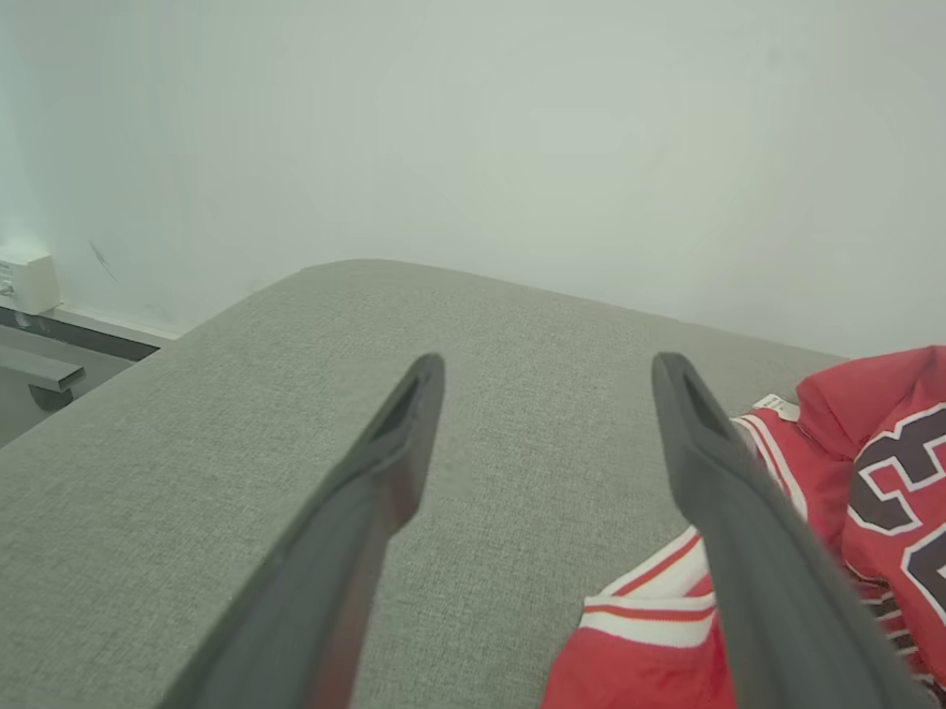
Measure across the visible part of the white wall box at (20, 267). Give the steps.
Real size ≈ 12.1 cm
Edge pixels: (13, 242), (33, 315)
Apparent size = √((33 − 13)² + (315 − 242)²) = 76 px
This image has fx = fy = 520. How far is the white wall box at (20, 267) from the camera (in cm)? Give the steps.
Distance = focal length × real size ÷ apparent size = 520 × 12.1 ÷ 76 = 82.8 cm
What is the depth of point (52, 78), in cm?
65.5
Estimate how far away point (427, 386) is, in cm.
9.7
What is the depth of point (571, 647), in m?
0.192
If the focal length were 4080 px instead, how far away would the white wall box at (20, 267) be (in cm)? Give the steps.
Distance = focal length × real size ÷ apparent size = 4080 × 12.1 ÷ 76 = 649.6 cm
